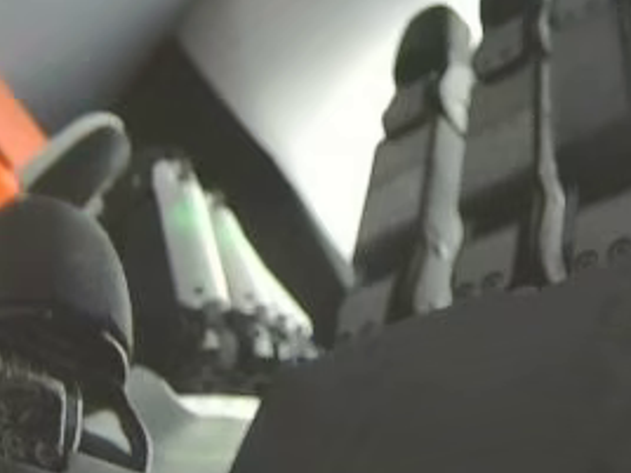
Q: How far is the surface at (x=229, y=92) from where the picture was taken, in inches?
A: Around 21.0 inches.
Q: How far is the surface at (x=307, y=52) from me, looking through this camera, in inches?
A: I'd estimate 18.8 inches.
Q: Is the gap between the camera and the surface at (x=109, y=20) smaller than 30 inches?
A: yes
